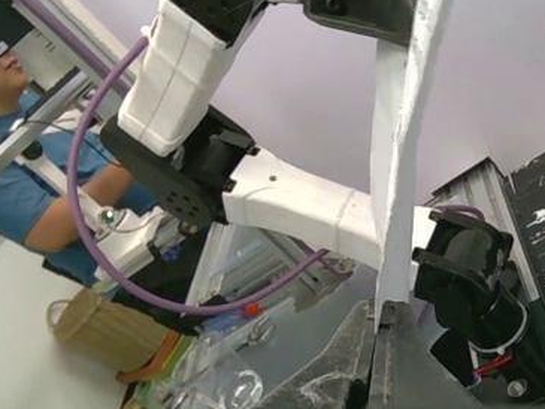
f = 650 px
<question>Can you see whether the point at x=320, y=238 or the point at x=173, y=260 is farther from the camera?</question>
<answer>point at x=173, y=260</answer>
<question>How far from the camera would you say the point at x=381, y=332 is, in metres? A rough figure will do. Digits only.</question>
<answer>0.11</answer>
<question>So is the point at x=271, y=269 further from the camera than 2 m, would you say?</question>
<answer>No</answer>
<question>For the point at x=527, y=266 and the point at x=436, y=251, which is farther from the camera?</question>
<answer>point at x=527, y=266</answer>
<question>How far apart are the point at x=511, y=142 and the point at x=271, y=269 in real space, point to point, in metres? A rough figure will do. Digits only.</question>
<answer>0.45</answer>
